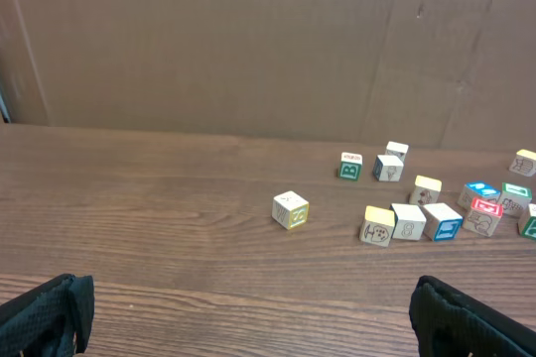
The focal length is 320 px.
measured fingertip distance to the wooden cube located at [444, 221]: 34.9 cm
